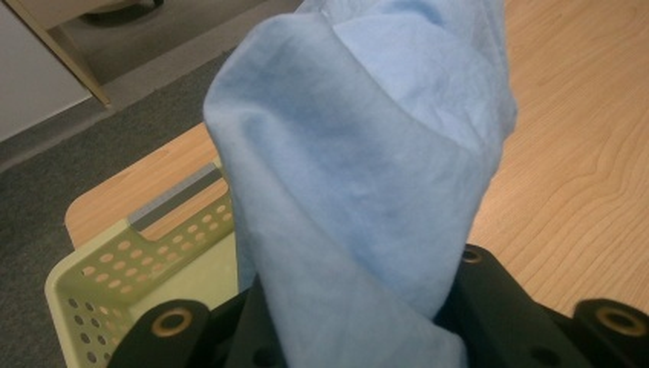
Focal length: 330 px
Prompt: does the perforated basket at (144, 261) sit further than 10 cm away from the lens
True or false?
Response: True

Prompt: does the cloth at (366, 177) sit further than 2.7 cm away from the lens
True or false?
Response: True

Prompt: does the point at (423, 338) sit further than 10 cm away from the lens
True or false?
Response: False

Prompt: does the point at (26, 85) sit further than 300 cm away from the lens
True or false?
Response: False

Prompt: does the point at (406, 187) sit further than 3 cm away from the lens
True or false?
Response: True

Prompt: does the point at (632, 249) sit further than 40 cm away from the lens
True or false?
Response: False

